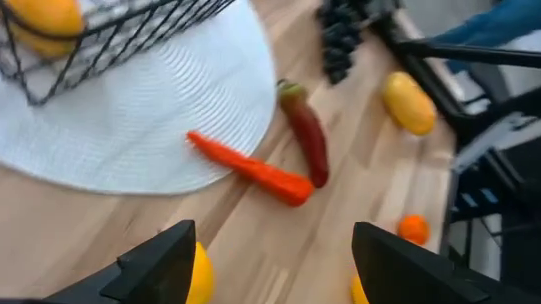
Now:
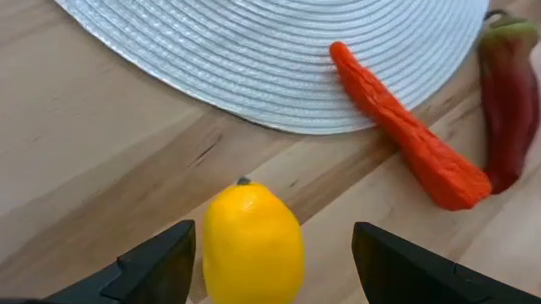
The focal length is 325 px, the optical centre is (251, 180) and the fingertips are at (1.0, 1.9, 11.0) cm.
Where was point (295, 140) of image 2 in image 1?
[184, 197]
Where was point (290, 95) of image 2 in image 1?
[172, 171]
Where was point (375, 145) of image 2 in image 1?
[236, 183]
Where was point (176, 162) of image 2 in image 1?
[113, 236]
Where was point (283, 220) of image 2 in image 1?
[197, 249]
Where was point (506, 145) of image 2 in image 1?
[314, 156]
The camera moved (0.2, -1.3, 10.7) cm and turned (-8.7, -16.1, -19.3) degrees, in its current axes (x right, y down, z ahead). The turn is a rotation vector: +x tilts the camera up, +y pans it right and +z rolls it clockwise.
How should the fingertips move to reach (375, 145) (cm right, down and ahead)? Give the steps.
Same point in image 1: (236, 183)
Lens distortion: small
Corrected for the turn = (236, 183) rotated by (8.7, 16.1, 19.3) degrees = (336, 144)
Parallax in x = 336 − 375 = -39 px
Pixels from centre = 336 − 251 = 85 px
Depth = (focal length × move right − pixels from centre × move ahead) / parallax = (325 × 0.2 − 85 × 10.7) / (-39) = (65 − 909.5) / (-39) = -844.5 / (-39) = 21.7 cm
Right of the camera = (x − centre x) × depth / focal length = (375 − 251) × 21.7 / 325 = 8.3 cm
Down from the camera = (y − centre y) × depth / focal length = (145 − 180) × 21.7 / 325 = -2.3 cm
Offset = (right, down, depth) − fingertips = (8.3, -2.3, 21.7) − (1.0, 1.9, 11.0) = (7.3, -4.2, 10.7) cm
If I closed now, would that point be between the fingertips? no
